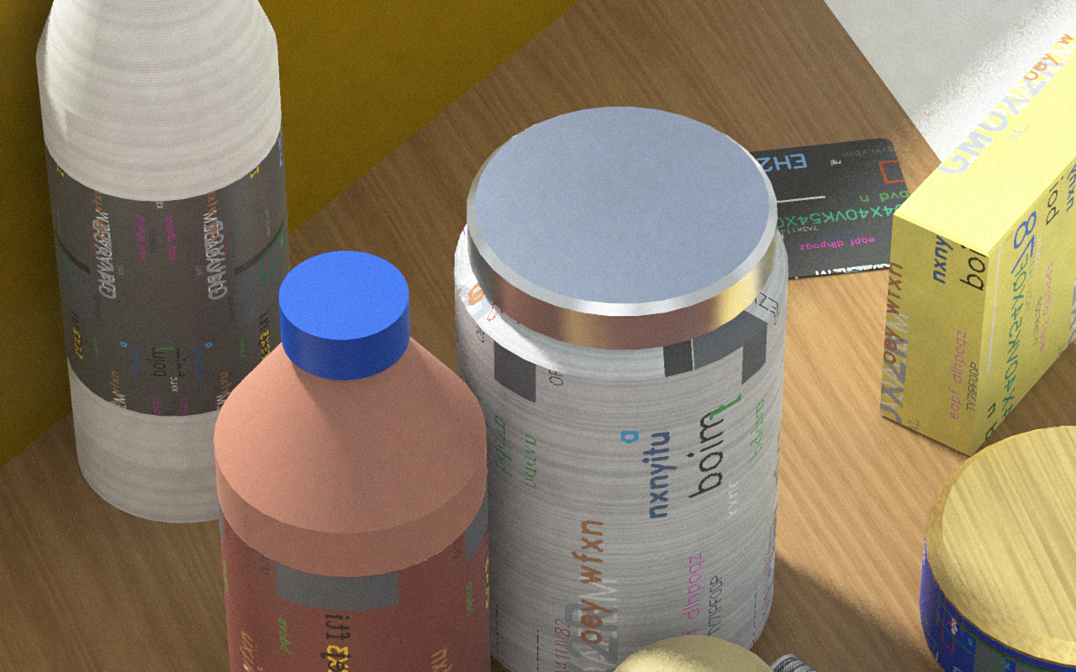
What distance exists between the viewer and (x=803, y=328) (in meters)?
1.25

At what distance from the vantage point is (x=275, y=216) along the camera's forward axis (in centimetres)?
115.1

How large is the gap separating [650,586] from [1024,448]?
0.12 meters

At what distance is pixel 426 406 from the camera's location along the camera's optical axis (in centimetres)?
105.9

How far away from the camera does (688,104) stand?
1.32m

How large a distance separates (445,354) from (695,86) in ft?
0.44

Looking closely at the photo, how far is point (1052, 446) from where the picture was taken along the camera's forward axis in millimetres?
1172

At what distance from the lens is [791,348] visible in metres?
1.25

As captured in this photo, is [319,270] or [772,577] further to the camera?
[772,577]

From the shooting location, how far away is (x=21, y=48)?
113.9 cm

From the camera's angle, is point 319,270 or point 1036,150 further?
point 1036,150

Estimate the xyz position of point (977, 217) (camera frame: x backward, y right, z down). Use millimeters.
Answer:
(-1176, 114, -31)

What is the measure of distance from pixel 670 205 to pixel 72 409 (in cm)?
20.5

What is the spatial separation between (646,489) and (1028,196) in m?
0.15

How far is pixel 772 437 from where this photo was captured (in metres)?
1.12

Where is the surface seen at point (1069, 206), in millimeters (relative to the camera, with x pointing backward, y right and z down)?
(-1203, 141, -34)

